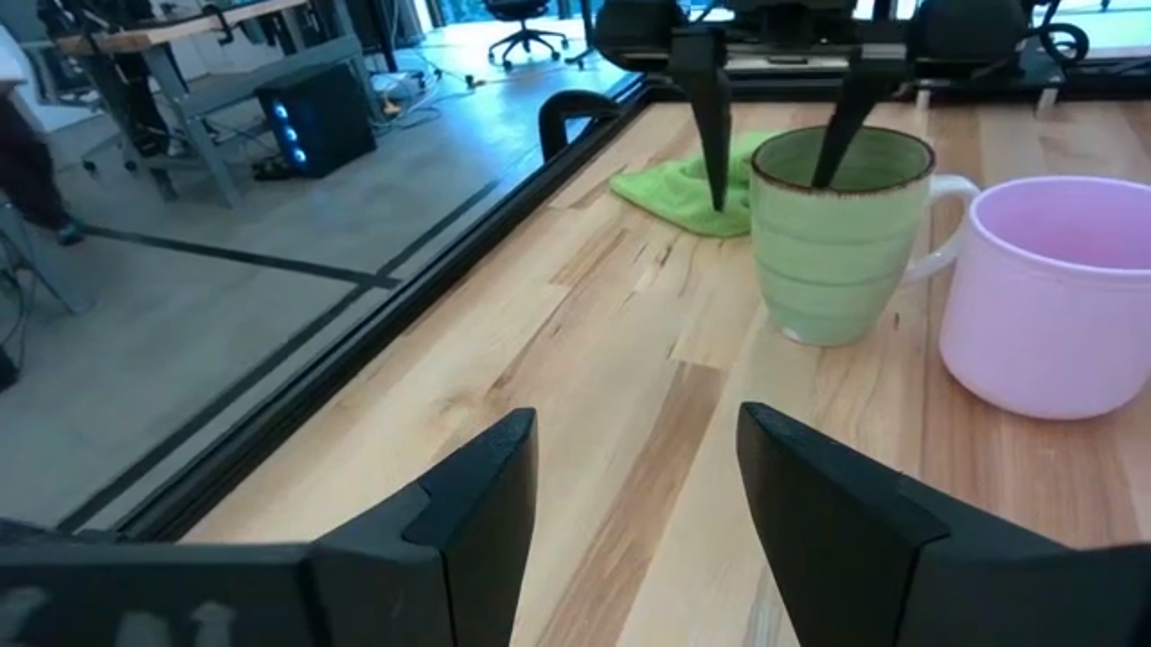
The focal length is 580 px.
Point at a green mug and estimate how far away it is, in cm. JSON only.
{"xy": [837, 234], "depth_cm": 27.9}
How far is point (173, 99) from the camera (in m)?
2.800
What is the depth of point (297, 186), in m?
3.158
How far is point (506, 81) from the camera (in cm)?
425.9
